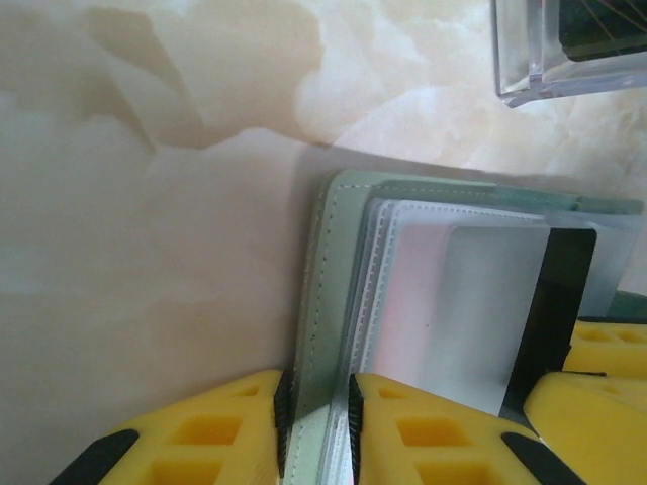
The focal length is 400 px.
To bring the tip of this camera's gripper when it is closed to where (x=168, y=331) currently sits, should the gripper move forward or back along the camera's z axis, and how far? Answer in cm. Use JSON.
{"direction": "back", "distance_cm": 1.7}

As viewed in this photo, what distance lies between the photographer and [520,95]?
0.111 metres

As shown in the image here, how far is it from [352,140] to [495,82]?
49mm

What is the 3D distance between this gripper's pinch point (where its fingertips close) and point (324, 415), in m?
0.009

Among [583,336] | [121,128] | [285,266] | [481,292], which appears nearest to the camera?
[121,128]

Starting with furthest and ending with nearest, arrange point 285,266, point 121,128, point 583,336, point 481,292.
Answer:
point 583,336
point 481,292
point 285,266
point 121,128

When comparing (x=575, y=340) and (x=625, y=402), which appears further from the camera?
(x=575, y=340)

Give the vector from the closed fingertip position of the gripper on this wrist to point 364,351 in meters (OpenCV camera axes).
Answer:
(0.011, -0.009, 0.002)

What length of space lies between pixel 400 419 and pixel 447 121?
71 mm

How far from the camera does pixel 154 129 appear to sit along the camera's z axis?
6.5 centimetres

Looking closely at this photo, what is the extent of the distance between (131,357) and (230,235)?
29 mm

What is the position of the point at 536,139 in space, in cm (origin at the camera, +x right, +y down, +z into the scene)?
(6.8, -3.3, 12.1)

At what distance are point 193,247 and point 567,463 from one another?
4.26 inches

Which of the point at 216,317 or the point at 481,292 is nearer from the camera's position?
the point at 216,317

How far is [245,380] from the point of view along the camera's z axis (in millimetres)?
83

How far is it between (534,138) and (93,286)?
0.408 feet

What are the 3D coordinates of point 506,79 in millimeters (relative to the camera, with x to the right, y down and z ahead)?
(51, -45, 107)

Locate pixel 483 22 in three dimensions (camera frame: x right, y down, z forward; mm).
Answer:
(41, -55, 97)

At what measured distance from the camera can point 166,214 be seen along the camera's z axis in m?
0.070

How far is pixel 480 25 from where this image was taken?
0.317 feet

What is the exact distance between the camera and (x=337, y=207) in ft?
0.282

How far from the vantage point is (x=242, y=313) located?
0.084m

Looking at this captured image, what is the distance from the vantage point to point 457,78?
9.7cm

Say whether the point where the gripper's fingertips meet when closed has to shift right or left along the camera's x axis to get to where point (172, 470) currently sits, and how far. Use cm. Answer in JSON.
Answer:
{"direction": "left", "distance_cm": 2.2}

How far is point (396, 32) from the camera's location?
0.277 feet

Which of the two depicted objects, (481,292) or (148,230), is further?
(481,292)

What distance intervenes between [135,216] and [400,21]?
67 mm
